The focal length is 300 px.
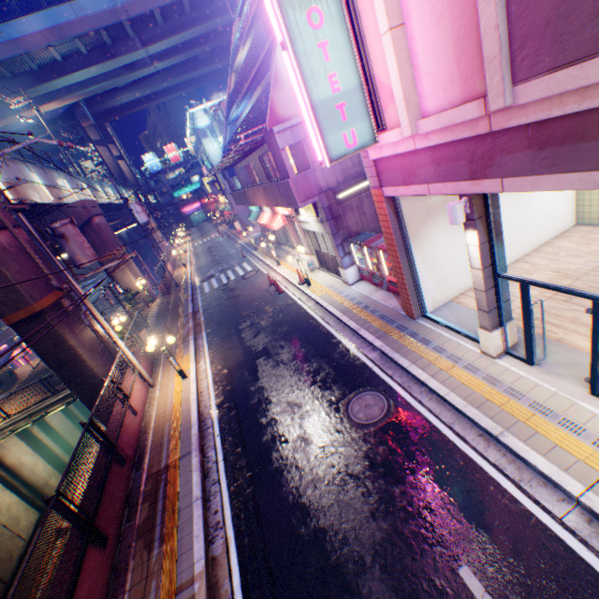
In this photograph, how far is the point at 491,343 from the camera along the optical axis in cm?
732

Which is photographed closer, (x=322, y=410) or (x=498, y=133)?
(x=498, y=133)

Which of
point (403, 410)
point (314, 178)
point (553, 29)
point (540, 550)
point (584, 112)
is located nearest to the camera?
point (553, 29)

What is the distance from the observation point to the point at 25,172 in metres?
17.6

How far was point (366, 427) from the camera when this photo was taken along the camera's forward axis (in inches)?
296

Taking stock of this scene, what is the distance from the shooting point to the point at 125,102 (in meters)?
50.8

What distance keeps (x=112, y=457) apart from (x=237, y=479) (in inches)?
140

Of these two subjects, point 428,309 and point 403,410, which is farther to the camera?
point 428,309

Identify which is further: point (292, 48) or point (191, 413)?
point (191, 413)

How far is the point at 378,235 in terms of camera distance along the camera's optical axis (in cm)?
1239

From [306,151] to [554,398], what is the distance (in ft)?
36.2

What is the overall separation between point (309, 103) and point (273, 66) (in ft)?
21.3

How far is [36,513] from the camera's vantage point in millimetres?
17094

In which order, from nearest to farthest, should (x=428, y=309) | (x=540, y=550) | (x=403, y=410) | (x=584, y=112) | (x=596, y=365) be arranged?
(x=584, y=112) → (x=540, y=550) → (x=596, y=365) → (x=403, y=410) → (x=428, y=309)

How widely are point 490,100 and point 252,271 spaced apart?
65.9 feet

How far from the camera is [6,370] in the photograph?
20469 millimetres

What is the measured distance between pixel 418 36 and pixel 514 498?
8.12 meters

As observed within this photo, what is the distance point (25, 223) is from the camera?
32.3 ft

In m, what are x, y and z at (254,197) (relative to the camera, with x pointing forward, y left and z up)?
(19.48, 2.95, 6.61)

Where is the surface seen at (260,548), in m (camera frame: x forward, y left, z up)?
(6.03, 0.78, -5.02)

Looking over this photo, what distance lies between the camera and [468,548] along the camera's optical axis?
4844mm

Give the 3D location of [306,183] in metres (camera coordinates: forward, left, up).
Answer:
(12.27, -0.29, 4.73)

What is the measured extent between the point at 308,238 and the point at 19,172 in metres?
16.6
